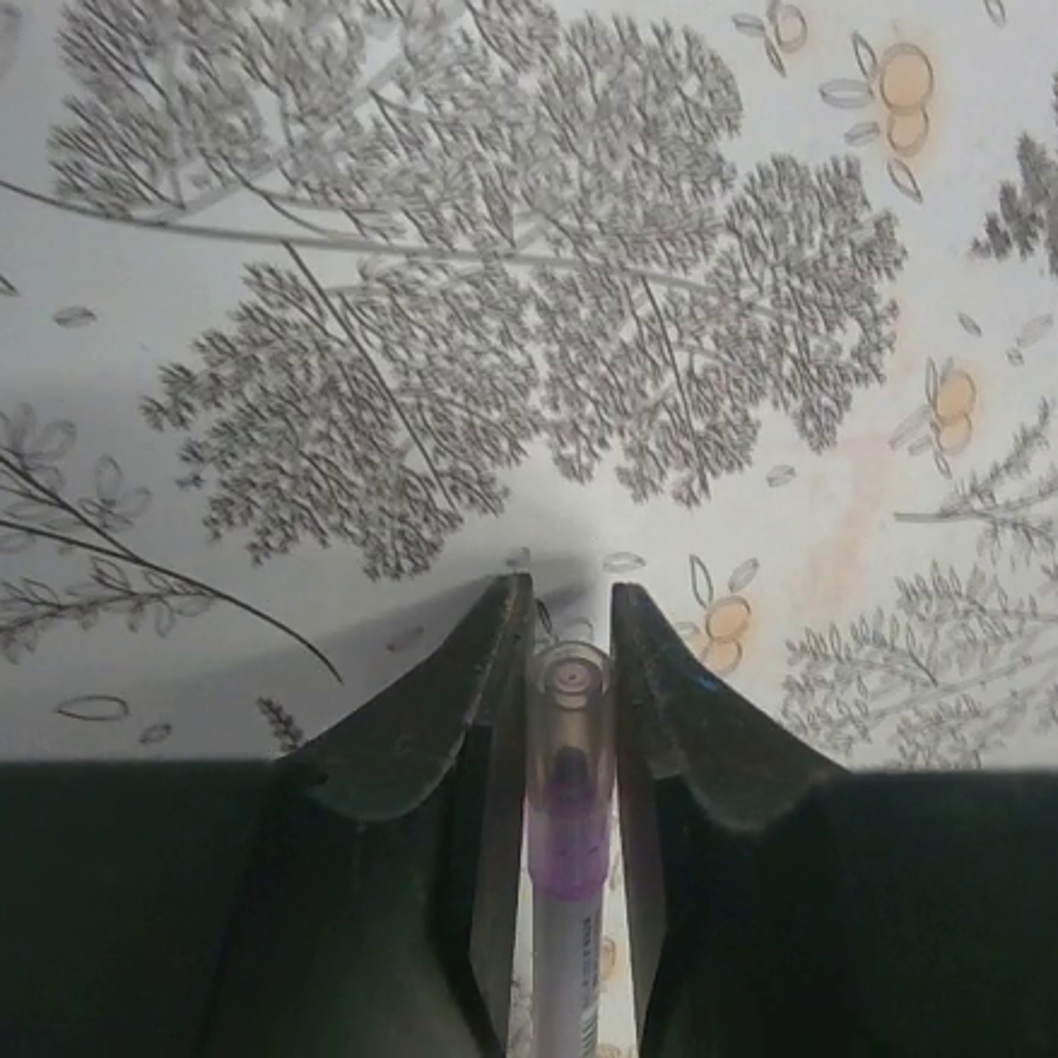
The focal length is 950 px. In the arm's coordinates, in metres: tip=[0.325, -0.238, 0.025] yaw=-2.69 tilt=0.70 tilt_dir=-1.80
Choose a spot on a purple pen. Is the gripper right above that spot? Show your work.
Purple pen: at (567, 678)
Where the gripper would land: (553, 588)
Offset right in the image ≈ -0.009 m
Offset up in the image ≈ -0.002 m
Image right, in the arm's axes = (cos(yaw), sin(yaw)) = (cos(-2.69), sin(-2.69)) = (-0.900, -0.436)
Image up, in the arm's axes = (-sin(yaw), cos(yaw)) = (0.436, -0.900)
Move = offset right × image right + offset up × image up = -0.009 × (-0.900, -0.436) + (-0.002) × (0.436, -0.900) = (0.007, 0.006) m
Goal = tip + move = (0.325, -0.238) + (0.007, 0.006) = (0.332, -0.232) m
Length of the move = √(0.007² + 0.006²) = 0.009 m
Lined up (within 0.02 m)? 0.009 < 0.02, so yes
